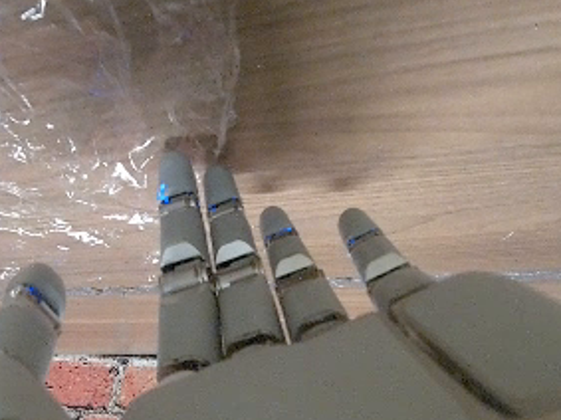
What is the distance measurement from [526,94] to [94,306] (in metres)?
0.33

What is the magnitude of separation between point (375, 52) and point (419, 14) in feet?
0.05

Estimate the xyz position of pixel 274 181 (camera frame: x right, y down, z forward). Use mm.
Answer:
(-4, -12, 207)

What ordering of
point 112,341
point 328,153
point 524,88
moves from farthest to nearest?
point 112,341 → point 328,153 → point 524,88

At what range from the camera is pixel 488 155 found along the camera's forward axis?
200mm

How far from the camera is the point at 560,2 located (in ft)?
0.46

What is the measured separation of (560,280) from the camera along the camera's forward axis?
0.34m

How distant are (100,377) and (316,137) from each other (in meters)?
0.53

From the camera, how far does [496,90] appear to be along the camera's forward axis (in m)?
0.17

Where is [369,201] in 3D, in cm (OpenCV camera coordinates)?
(4.1, -0.3, 22.7)

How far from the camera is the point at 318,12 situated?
0.13 metres

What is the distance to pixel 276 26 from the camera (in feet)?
0.44

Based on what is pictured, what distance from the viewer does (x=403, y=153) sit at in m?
0.20

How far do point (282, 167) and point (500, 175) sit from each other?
0.09m

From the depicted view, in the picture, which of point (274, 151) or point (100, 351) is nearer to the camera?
point (274, 151)

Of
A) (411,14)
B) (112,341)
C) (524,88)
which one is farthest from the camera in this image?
(112,341)

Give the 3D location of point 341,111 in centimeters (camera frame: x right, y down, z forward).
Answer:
(2.0, -3.2, 17.0)

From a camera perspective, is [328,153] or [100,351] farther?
[100,351]

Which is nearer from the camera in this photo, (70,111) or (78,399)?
(70,111)

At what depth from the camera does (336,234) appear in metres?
0.26

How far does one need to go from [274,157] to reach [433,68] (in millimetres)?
65

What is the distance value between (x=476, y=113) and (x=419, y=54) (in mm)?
40

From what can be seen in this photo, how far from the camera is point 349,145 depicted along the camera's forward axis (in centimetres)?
18.8
